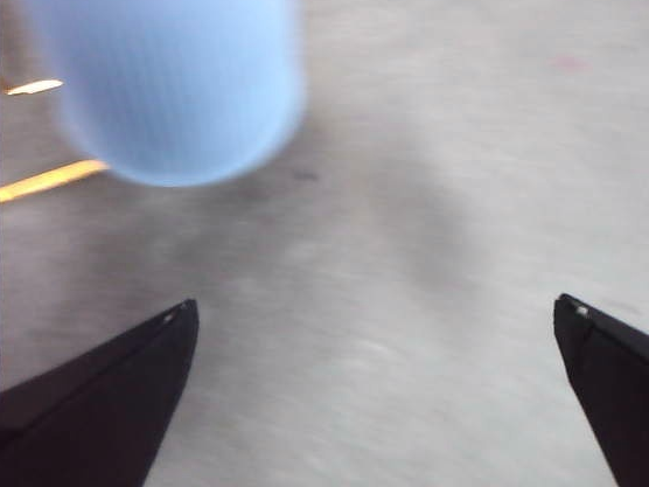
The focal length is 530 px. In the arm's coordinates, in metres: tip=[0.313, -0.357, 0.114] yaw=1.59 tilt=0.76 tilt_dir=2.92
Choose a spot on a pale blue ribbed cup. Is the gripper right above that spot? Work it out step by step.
Pale blue ribbed cup: at (167, 30)
Going straight down, the gripper lands at: (325, 358)
Offset right in the picture ≈ -0.055 m
Offset up in the picture ≈ 0.064 m
Picture right, in the arm's axes = (cos(yaw), sin(yaw)) = (cos(1.59), sin(1.59)) = (-0.019, 1.000)
Picture up, in the arm's axes = (-sin(yaw), cos(yaw)) = (-1.000, -0.019)
Move = offset right · picture right + offset up · picture up = -0.055 · (-0.019, 1.000) + 0.064 · (-1.000, -0.019) = (-0.063, -0.056) m
New position = tip + move = (0.313, -0.357) + (-0.063, -0.056) = (0.250, -0.413) m
Distance to move = √((-0.063)² + (-0.056)²) = 0.084 m
Lined up (within 0.02 m)? 0.084 ≥ 0.02, so no
